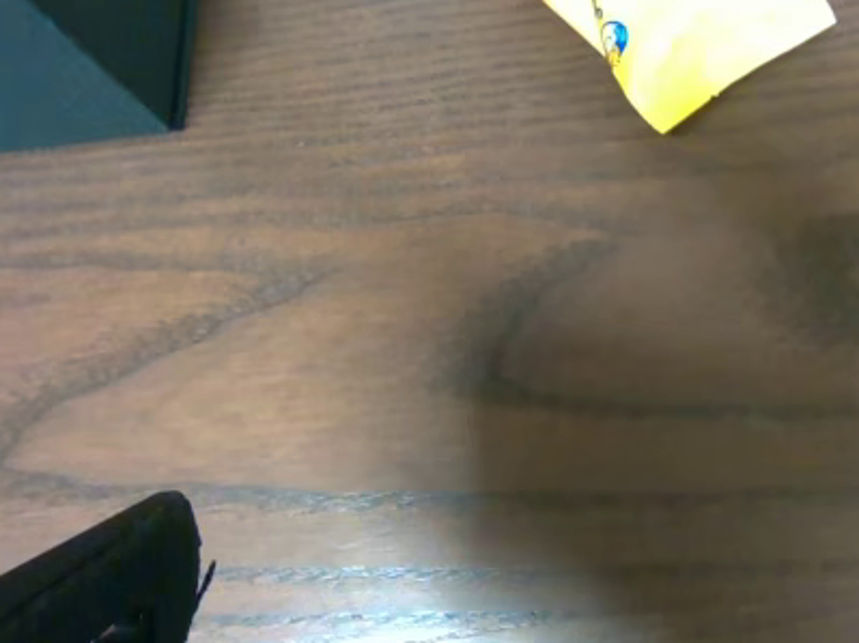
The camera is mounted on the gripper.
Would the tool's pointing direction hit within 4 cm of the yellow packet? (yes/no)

No.

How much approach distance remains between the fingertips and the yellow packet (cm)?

About 13.0 cm.

